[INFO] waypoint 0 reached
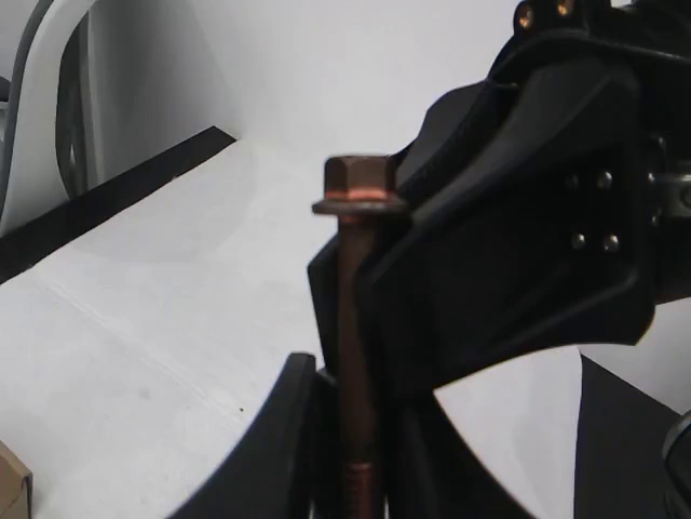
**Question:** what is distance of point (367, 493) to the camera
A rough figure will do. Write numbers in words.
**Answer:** Ten centimetres.

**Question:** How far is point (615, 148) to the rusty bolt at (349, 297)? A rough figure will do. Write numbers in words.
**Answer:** Five centimetres.

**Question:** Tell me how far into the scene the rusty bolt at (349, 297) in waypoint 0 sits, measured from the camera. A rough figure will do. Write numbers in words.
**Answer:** Nine centimetres.

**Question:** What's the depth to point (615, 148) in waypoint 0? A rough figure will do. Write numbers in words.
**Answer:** Nine centimetres.

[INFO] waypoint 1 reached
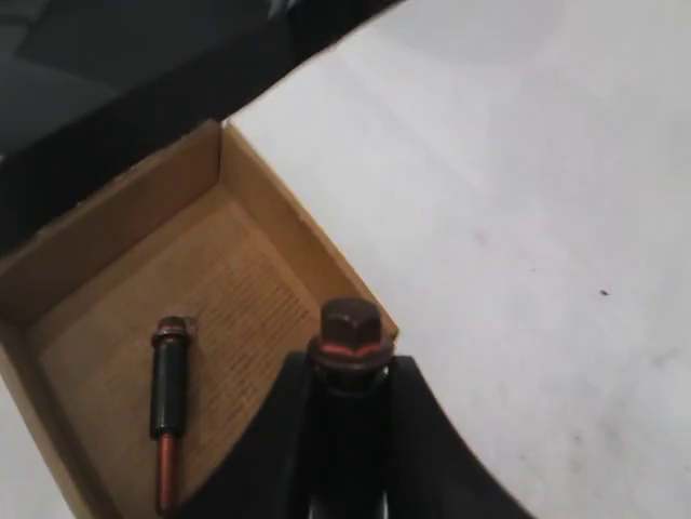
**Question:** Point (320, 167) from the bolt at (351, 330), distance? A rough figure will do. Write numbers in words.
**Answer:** Twenty-two centimetres.

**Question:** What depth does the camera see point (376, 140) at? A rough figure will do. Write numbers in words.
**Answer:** Thirty-three centimetres.

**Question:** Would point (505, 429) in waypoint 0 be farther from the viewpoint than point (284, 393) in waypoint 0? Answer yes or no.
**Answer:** Yes.

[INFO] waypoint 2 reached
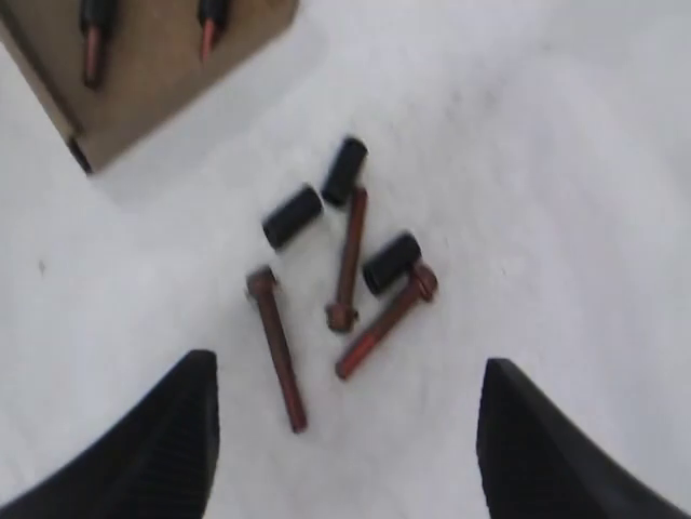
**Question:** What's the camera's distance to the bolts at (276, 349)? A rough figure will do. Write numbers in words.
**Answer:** Twenty-five centimetres.

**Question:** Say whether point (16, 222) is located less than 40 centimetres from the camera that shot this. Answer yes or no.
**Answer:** Yes.

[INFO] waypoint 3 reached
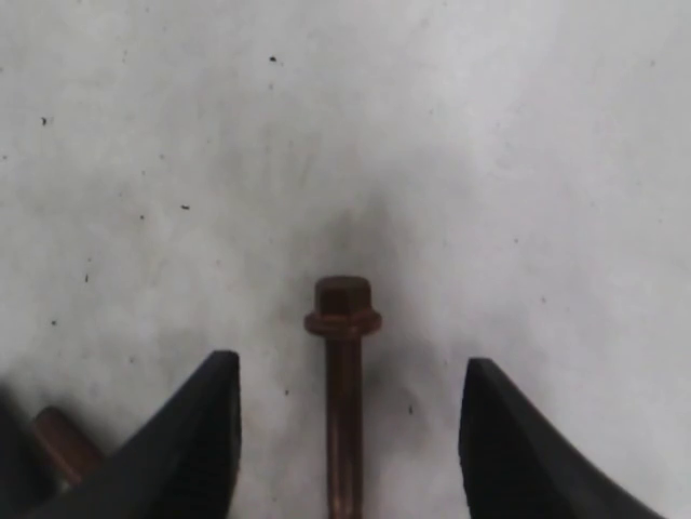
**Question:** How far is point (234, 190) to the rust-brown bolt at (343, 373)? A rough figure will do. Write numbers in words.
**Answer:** Five centimetres.

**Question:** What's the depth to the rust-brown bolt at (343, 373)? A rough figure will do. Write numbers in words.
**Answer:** Eleven centimetres.

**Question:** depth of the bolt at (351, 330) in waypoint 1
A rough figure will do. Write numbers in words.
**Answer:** Ten centimetres.

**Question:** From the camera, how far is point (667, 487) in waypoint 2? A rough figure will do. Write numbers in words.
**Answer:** Twenty-eight centimetres.

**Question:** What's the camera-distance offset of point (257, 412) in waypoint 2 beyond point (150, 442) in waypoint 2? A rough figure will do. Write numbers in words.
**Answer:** Seventeen centimetres.

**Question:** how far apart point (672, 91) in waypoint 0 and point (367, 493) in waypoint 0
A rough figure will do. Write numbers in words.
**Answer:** Nine centimetres.

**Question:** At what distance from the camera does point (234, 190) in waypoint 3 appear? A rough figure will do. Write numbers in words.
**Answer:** Thirteen centimetres.

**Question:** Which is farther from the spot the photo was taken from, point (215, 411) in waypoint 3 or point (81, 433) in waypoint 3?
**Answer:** Point (81, 433) in waypoint 3.

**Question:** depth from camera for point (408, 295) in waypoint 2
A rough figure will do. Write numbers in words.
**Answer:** Twenty-six centimetres.

